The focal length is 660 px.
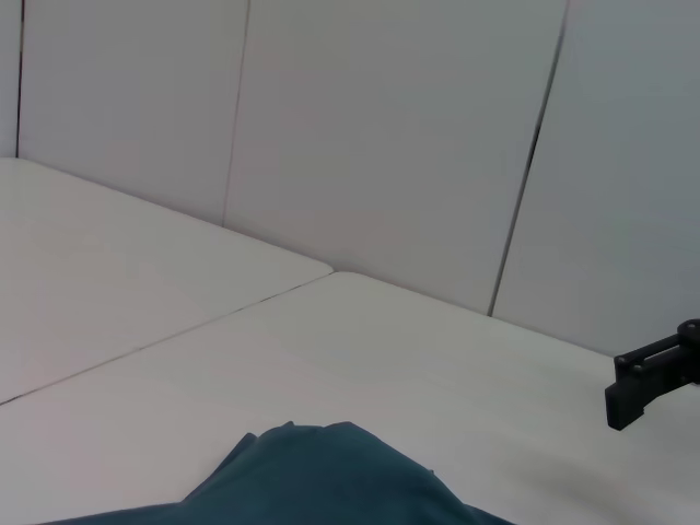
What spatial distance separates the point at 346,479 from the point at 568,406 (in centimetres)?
25.5

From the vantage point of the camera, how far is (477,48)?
0.72 m

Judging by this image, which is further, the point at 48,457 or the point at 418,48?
the point at 418,48

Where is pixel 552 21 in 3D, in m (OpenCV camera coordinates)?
(0.213, -0.251, 0.684)

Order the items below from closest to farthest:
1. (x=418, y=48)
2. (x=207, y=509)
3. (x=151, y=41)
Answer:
1. (x=207, y=509)
2. (x=418, y=48)
3. (x=151, y=41)

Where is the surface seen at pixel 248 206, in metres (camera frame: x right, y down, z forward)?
(-0.126, -0.082, 0.894)

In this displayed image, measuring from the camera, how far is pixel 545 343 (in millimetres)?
711

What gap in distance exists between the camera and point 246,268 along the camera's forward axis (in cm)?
76.2

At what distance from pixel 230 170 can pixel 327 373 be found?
0.44 metres

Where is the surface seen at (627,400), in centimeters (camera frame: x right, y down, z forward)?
(15.9, 7.5, 37.7)

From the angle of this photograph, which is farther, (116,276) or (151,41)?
(151,41)

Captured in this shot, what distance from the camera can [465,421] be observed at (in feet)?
1.67

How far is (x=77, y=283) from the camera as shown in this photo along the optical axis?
623 mm

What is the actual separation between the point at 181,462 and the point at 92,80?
73.5 cm

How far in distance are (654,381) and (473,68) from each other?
0.45 m

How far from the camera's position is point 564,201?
711mm

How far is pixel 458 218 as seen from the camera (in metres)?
0.77

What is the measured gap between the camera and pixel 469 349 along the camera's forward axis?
65.3cm

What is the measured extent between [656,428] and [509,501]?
21.3cm

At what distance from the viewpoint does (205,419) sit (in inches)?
17.50

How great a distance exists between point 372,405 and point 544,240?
325 mm

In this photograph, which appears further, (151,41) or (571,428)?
(151,41)

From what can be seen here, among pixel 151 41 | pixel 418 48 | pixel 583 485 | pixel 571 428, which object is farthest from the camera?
pixel 151 41
